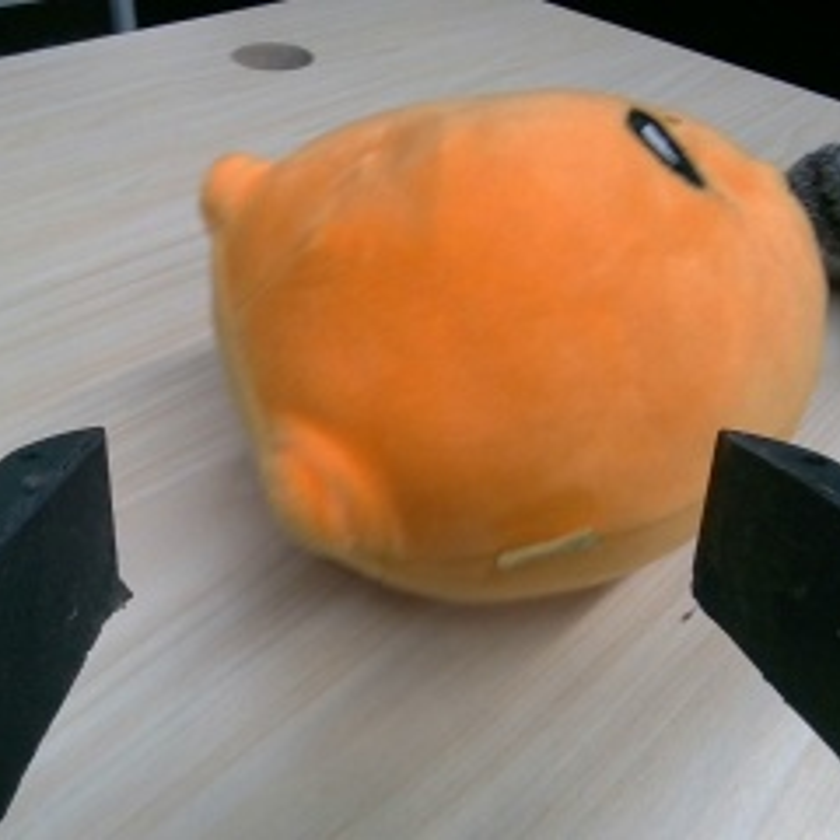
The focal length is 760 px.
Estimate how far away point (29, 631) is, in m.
0.075
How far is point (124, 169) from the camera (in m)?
0.350
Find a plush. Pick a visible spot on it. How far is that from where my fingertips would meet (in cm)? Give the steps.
Where the fingertips would meet: at (404, 471), depth ~ 11.4 cm
Plush: at (516, 330), depth ~ 13.6 cm
Forward = object depth - fingertip depth = 13.6 - 11.4 = 2.2 cm
Right of the fingertips ~ 2.2 cm
Down from the fingertips ~ -2.4 cm
Total distance = sqrt(forward**2 + right**2 + down**2) = sqrt(2.2**2 + 2.2**2 + (-2.4)**2) = 3.9 cm
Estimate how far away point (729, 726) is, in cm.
17.5
